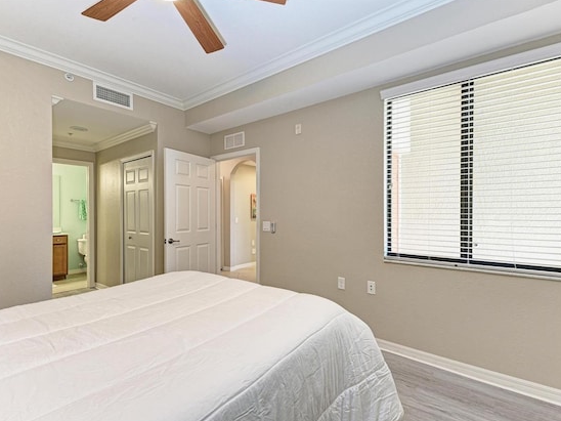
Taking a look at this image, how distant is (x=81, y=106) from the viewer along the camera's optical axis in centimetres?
312

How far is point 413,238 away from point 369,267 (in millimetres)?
488

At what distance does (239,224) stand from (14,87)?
13.7 feet

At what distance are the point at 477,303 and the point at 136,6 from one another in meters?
3.34

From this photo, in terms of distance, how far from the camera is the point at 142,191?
4.02 meters

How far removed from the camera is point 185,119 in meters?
3.95

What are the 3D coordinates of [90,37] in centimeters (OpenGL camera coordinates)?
(-162, 148, -249)

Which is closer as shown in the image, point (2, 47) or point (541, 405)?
point (541, 405)

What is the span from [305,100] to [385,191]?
1.26 metres

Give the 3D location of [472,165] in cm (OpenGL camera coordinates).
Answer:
(150, 35, -219)

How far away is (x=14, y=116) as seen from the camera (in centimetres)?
263

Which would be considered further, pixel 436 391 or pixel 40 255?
pixel 40 255

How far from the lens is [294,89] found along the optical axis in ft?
9.04

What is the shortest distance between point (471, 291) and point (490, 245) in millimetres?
379

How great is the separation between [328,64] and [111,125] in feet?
9.64

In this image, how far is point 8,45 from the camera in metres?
2.55

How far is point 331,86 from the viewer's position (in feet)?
8.70

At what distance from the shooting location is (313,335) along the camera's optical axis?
1.23 m

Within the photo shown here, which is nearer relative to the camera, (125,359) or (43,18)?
(125,359)

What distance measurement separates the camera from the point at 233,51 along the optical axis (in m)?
2.67

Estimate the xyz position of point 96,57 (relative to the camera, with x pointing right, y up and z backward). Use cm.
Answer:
(-177, 147, -281)

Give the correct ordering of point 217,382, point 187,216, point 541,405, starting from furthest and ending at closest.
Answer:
point 187,216
point 541,405
point 217,382

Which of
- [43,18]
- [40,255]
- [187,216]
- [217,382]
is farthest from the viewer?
[187,216]
